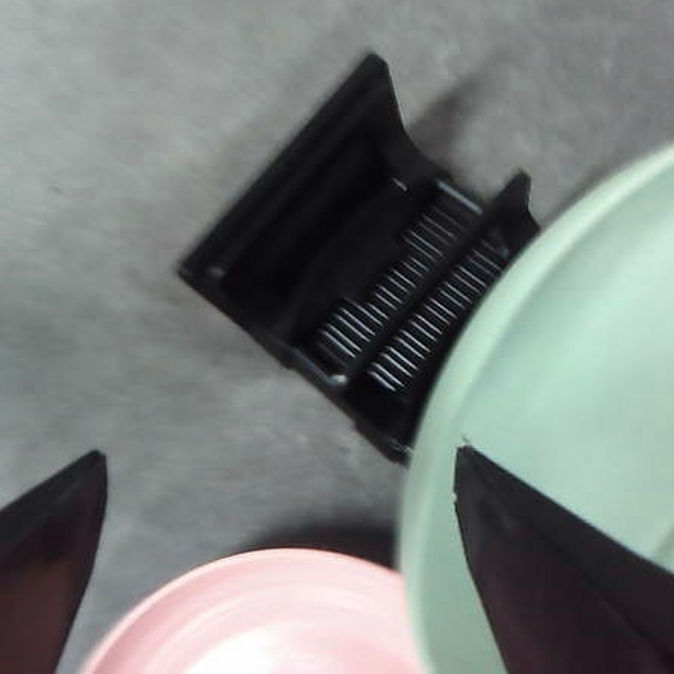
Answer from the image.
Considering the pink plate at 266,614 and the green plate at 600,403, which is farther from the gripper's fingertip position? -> The pink plate.
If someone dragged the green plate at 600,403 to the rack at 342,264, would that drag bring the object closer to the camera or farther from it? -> Farther.
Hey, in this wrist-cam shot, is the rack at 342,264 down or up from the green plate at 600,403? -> Up.
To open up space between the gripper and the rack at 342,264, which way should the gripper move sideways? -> Left.
